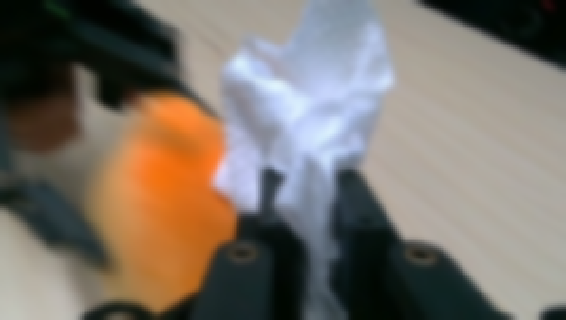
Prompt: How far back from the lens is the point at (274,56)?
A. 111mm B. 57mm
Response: A.

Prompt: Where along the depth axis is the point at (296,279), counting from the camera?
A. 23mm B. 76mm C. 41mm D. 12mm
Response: B.

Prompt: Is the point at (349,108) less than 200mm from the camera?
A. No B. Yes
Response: B.

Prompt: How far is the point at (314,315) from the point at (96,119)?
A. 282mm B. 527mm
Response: A.

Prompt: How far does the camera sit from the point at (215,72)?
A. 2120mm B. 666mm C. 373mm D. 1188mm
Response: C.

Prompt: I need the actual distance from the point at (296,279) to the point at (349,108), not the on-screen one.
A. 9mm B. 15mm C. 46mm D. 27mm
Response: C.

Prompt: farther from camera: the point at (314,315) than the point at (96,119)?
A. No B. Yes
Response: A.

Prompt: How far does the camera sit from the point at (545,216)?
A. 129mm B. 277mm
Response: B.

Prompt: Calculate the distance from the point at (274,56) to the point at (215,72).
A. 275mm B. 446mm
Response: A.

